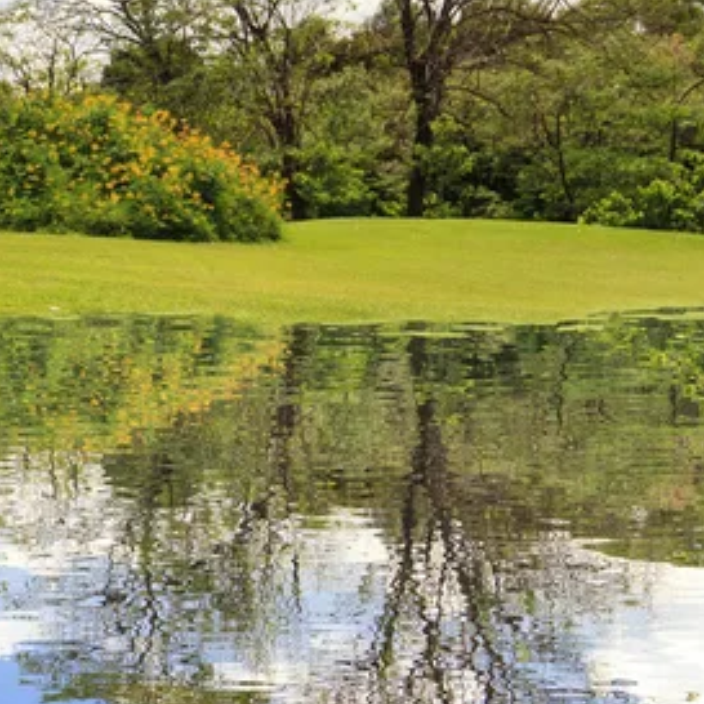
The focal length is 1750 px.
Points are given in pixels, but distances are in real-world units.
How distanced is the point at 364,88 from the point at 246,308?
20.7 m

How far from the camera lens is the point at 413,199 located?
115 ft

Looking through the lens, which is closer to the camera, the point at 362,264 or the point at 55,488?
the point at 55,488

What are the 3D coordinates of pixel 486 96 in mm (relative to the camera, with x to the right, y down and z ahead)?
(2700, -5150, 35373)

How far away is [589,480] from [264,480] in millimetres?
1255

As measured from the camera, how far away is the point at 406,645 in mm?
4278

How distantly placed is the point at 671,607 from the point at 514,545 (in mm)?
859

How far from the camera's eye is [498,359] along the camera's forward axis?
11717 mm

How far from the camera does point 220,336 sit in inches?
505

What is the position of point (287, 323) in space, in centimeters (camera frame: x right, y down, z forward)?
(-52, -23, 1418)

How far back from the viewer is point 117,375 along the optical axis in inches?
400

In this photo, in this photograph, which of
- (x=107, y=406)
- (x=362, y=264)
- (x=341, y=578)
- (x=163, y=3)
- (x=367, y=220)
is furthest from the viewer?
(x=163, y=3)

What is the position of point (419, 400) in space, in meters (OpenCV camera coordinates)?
(0.35, 0.26, 9.30)

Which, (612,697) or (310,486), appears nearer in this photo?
(612,697)

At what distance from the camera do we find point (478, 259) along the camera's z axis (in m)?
23.3

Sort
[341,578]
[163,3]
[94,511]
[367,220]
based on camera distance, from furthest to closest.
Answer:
[163,3] > [367,220] > [94,511] > [341,578]

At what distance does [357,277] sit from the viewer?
19714 mm

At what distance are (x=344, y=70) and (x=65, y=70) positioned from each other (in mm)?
6590

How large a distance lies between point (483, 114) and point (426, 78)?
2715 mm

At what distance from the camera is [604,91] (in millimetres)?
35034

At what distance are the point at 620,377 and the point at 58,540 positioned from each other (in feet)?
19.1

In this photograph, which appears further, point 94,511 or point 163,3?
point 163,3

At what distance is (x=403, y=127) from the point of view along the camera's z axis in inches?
1462
